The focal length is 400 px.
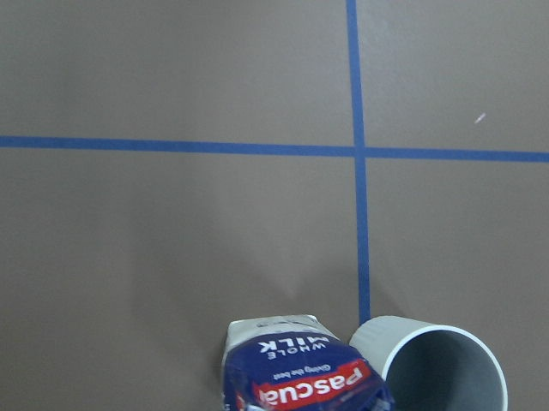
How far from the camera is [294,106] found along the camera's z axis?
37.0cm

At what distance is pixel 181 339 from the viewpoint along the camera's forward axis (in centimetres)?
33.0

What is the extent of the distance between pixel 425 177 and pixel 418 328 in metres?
0.161

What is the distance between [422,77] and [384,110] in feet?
0.173

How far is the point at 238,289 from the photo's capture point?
34.0cm

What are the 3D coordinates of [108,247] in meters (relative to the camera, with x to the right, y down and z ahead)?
(-0.140, 0.033, 0.337)

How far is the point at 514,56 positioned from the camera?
15.65 inches

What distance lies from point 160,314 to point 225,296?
0.055 metres

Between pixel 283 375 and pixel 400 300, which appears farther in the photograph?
pixel 400 300

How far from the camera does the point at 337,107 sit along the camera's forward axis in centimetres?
37.4

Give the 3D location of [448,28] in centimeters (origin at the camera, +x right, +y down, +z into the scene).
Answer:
(17.2, -17.9, 39.6)

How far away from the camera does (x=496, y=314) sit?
1.164 feet

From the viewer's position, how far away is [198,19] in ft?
1.235

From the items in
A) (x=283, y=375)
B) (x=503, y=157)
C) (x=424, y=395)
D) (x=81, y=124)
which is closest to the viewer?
(x=283, y=375)

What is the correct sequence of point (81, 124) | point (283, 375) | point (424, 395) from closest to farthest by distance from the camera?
point (283, 375) < point (424, 395) < point (81, 124)

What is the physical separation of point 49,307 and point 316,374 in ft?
0.807

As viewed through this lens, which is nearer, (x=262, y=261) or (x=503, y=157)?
(x=262, y=261)

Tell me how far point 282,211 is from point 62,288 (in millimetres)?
194

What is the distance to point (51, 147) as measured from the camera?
346 millimetres

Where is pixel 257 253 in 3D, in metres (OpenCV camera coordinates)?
(-0.015, 0.039, 0.346)

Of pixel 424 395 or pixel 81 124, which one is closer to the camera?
pixel 424 395

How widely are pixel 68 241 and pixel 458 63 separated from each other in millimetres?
396

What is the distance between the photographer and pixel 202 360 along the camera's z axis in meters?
0.329
